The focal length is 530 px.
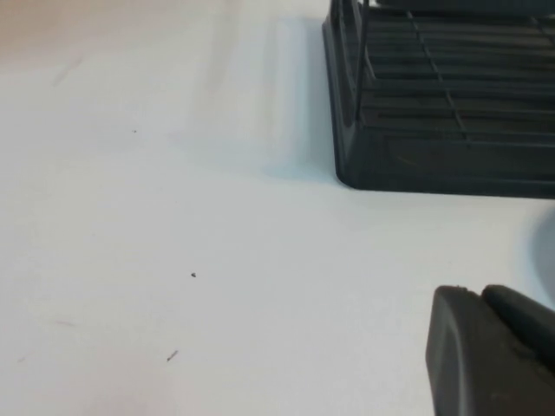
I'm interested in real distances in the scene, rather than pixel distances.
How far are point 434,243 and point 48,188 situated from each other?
282 millimetres

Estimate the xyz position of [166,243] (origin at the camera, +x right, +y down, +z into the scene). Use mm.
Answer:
(-75, 20, 352)

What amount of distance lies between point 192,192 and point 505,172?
228 millimetres

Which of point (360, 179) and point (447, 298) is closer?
point (447, 298)

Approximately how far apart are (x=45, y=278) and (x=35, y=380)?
7.3cm

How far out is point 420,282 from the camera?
0.32 meters

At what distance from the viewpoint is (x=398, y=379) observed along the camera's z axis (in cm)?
27.6

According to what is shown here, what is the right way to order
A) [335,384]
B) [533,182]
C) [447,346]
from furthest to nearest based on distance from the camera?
1. [533,182]
2. [335,384]
3. [447,346]

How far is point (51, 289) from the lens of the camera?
325mm

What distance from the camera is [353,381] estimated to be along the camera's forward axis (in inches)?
10.85

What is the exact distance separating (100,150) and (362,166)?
0.703 feet

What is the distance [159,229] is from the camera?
0.36 meters

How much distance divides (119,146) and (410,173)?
0.772ft

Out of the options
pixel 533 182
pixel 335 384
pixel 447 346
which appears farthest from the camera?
pixel 533 182

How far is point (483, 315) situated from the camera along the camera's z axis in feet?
0.33

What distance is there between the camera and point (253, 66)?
543 millimetres

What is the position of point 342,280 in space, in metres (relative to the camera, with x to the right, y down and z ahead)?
(0.039, 0.042, 0.327)

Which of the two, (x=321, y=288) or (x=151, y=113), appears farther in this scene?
(x=151, y=113)

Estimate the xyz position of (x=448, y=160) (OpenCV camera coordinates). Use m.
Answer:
(0.122, -0.038, 0.381)

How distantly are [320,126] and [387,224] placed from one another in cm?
13.1

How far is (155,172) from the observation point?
40.9cm

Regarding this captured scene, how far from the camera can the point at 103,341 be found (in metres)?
0.30

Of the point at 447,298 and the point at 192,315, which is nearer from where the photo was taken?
the point at 447,298
